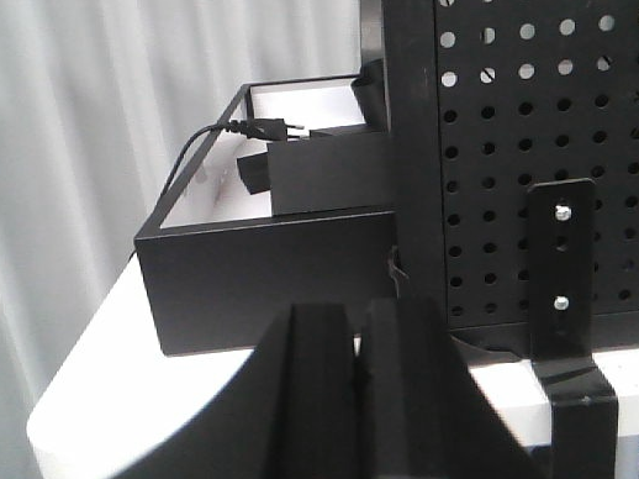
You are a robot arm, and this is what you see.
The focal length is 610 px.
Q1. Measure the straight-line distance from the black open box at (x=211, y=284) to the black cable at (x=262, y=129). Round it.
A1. The straight-line distance between the black open box at (x=211, y=284) and the black cable at (x=262, y=129) is 21 cm.

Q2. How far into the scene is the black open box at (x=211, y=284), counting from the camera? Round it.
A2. From the viewpoint of this photo, the black open box at (x=211, y=284) is 31 cm away.

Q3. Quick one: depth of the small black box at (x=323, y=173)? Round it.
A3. Relative to the camera, the small black box at (x=323, y=173) sits at a depth of 32 cm.

